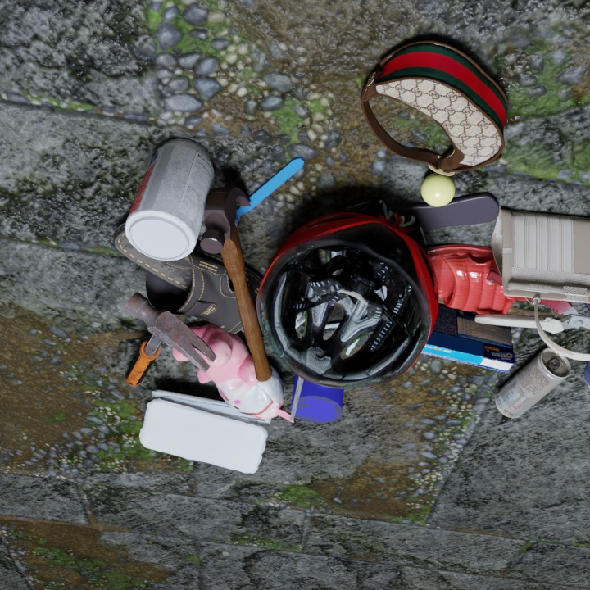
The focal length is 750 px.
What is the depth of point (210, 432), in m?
1.211
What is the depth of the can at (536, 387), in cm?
116.3
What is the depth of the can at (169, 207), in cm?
86.3
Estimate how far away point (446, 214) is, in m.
0.929
